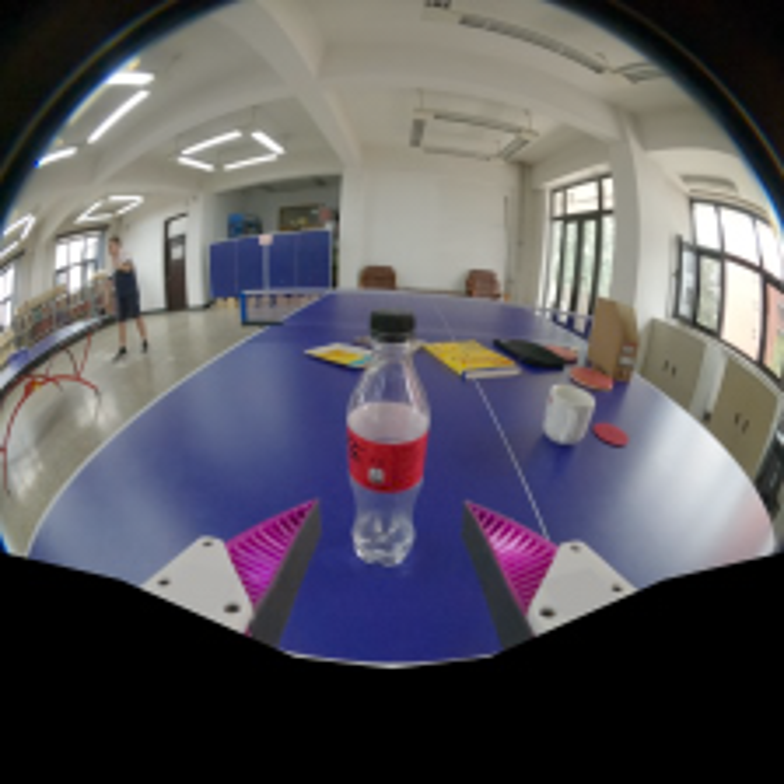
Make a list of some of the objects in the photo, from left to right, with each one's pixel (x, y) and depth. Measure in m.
- table tennis net: [257, 306]; 1.241 m
- yellow book: [344, 355]; 0.844 m
- brown chair: [383, 278]; 5.668 m
- clear plastic bottle: [390, 411]; 0.200 m
- yellow book: [467, 358]; 0.852 m
- brown chair: [481, 281]; 5.738 m
- white mug: [568, 407]; 0.449 m
- red round coaster: [586, 376]; 0.812 m
- cardboard box: [614, 341]; 0.832 m
- red round coaster: [614, 435]; 0.504 m

